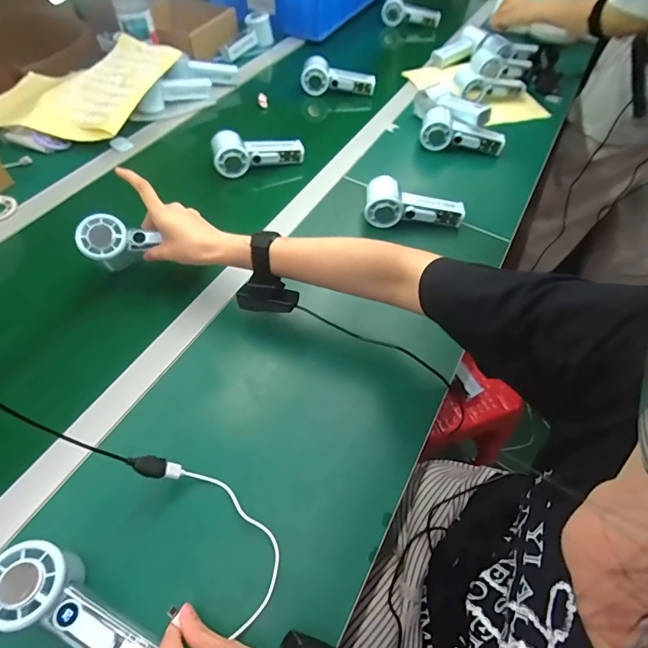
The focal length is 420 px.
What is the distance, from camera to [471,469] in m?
0.643

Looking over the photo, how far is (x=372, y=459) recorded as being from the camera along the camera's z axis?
44.4 centimetres

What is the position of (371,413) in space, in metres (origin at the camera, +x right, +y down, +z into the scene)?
(0.054, 0.103, 0.477)

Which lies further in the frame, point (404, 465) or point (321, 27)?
point (321, 27)

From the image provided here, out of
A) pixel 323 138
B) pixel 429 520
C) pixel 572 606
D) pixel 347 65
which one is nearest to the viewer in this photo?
pixel 572 606

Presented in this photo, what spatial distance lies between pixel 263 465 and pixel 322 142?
88.2cm

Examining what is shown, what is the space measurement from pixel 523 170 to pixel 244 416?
864mm

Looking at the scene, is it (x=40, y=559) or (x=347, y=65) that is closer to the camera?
(x=40, y=559)

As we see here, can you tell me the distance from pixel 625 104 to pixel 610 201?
0.323m

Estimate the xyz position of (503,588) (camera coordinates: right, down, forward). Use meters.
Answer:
(0.168, 0.249, 0.392)

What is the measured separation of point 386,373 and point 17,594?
400mm

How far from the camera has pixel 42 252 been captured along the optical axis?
1.793 ft

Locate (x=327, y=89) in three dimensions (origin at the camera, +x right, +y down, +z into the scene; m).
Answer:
(0.009, -0.520, 0.928)

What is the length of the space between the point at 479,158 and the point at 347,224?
0.996 feet

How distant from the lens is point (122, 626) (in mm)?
322

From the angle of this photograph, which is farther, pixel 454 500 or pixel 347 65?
pixel 347 65

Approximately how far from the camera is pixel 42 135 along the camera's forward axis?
0.745 metres

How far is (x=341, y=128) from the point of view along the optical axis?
1.007 m

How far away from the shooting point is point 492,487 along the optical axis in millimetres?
544

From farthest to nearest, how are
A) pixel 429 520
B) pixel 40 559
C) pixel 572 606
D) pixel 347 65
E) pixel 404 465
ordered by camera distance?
pixel 347 65 → pixel 429 520 → pixel 404 465 → pixel 40 559 → pixel 572 606

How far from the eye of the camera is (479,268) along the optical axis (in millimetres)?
375

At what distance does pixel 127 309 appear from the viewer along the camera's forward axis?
583 millimetres

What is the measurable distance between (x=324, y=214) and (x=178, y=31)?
634 mm
